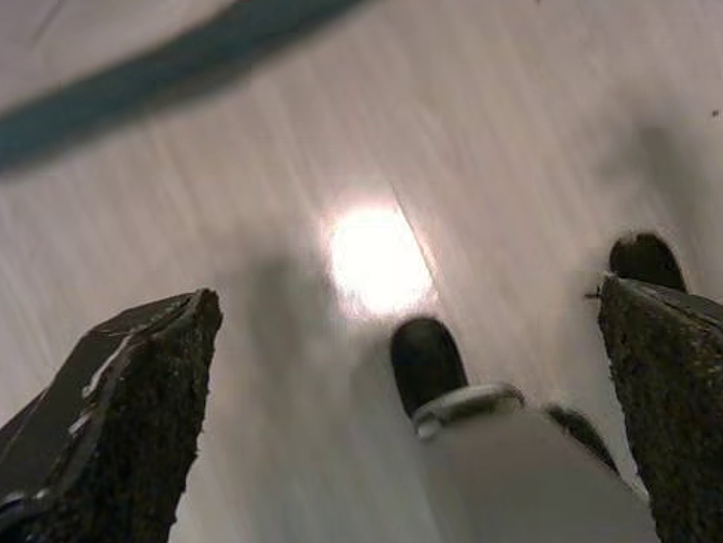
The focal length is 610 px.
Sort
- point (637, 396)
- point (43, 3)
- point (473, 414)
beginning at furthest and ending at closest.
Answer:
point (473, 414) → point (43, 3) → point (637, 396)

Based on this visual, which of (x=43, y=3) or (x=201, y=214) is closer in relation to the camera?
(x=43, y=3)

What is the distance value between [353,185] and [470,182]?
0.121 metres

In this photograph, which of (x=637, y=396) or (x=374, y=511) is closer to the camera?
(x=637, y=396)

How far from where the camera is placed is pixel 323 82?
601mm

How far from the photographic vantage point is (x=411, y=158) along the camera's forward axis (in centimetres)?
62.3

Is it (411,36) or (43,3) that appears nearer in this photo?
(43,3)

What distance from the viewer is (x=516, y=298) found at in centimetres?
62.6

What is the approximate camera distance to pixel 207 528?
639mm

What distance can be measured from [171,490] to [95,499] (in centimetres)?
2.4

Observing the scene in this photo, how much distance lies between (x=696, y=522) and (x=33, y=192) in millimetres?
621

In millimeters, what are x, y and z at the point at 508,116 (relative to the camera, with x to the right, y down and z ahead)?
(150, -159, 622)

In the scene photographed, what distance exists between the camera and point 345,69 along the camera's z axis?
1.971 feet

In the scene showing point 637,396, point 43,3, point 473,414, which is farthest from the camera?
point 473,414

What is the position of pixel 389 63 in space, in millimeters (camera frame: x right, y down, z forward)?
(27, -211, 608)

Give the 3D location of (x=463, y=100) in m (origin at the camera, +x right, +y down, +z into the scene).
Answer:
(0.104, -0.175, 0.620)

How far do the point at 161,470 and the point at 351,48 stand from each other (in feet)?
1.863

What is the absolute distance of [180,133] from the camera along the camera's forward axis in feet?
1.895

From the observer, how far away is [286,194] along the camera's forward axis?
24.52 inches

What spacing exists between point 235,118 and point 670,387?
557mm

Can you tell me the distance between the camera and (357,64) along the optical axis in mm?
602

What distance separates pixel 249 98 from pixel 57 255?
255mm

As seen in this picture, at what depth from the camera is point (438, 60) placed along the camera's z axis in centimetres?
61.4
